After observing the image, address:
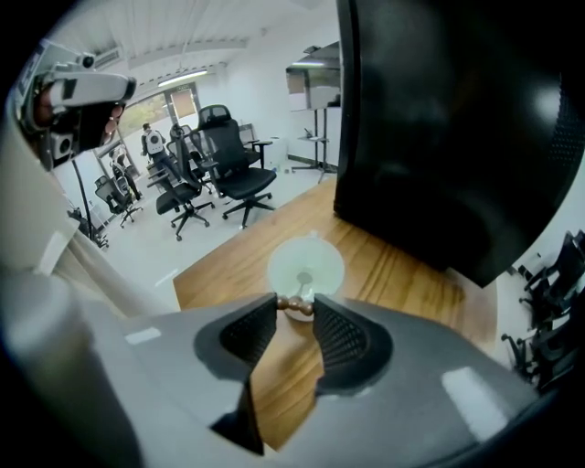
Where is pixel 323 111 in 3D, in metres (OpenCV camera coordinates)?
(0.402, -1.636, 1.566)

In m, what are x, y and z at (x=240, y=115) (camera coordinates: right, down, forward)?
(-1.474, -3.109, 3.011)

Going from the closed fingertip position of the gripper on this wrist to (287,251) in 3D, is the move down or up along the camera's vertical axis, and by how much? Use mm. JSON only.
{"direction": "up", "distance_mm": 26}

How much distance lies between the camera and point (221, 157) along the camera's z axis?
1.175 m

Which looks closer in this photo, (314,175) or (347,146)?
(347,146)

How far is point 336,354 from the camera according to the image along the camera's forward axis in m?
0.069

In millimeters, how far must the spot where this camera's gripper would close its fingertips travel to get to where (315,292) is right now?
31

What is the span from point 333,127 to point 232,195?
1.729 meters

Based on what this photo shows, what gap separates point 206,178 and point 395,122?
112.25 inches

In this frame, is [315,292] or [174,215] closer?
[315,292]

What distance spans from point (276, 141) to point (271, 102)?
85.6 cm

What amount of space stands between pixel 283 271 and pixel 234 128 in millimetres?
1594

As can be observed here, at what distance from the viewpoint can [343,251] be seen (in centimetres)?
25.4

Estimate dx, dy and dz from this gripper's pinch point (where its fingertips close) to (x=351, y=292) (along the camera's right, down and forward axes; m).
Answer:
(0.097, 0.049, 0.090)

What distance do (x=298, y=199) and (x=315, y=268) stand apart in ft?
0.924

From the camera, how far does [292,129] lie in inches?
87.93

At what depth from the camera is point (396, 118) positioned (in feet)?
0.425

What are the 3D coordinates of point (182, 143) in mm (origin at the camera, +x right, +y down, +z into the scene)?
(-1112, -849, 1005)

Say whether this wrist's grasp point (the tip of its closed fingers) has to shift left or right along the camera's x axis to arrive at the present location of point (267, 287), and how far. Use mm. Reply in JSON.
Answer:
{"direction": "left", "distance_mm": 38}

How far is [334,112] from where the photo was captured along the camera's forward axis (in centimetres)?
154.2

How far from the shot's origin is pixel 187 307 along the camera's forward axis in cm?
18.9

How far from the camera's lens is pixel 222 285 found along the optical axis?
0.727 feet

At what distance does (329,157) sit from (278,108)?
4.760 feet

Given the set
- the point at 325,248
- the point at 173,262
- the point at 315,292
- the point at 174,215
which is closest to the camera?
the point at 315,292

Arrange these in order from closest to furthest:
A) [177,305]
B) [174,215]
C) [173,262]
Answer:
[177,305]
[173,262]
[174,215]

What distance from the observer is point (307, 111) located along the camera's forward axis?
1810mm

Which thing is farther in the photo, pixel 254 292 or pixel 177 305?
pixel 177 305
